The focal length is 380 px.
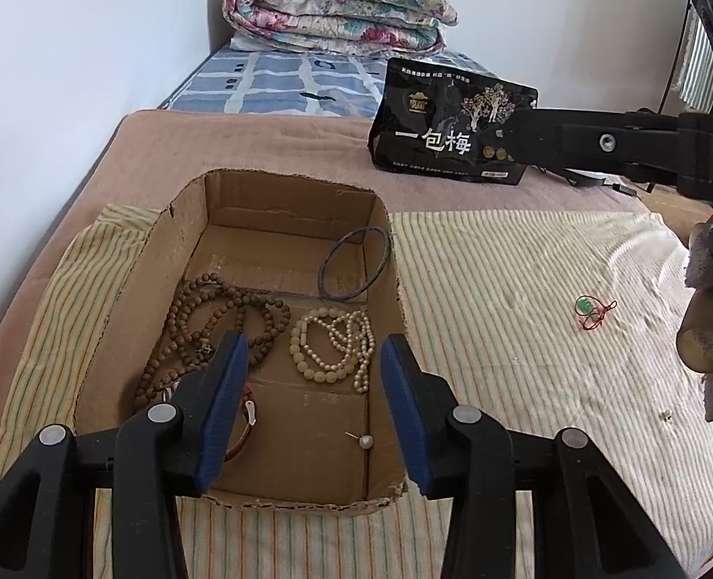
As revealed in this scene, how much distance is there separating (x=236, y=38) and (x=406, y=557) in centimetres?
124.3

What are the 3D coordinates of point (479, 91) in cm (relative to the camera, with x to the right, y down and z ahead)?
(17.3, -25.9, 43.8)

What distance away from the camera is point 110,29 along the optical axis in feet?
1.17

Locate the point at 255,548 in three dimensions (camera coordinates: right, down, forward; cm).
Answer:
(-5.2, 15.4, 17.7)

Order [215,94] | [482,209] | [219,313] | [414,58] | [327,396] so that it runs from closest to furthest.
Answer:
[327,396]
[219,313]
[482,209]
[215,94]
[414,58]

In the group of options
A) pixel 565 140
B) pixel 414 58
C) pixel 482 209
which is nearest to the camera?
pixel 565 140

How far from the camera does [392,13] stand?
0.94 m

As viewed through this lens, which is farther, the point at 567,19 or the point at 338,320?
the point at 567,19

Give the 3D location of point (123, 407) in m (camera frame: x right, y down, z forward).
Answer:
(-0.141, 0.078, 0.193)

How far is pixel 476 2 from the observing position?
1283 mm

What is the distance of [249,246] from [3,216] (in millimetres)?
255

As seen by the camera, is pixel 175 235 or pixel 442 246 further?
pixel 442 246

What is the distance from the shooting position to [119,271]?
0.28 m

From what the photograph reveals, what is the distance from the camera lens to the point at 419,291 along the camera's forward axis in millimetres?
338

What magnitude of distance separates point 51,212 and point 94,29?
0.26 m

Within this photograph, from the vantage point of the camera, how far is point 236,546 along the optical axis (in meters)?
0.17

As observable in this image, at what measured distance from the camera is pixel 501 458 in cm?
6.8

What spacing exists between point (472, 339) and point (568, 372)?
10.1 cm

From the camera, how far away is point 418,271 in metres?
0.36

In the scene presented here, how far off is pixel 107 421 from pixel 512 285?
0.37 metres

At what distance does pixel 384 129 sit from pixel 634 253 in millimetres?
413

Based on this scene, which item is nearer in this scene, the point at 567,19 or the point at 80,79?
the point at 80,79

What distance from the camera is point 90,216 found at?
32.8 centimetres
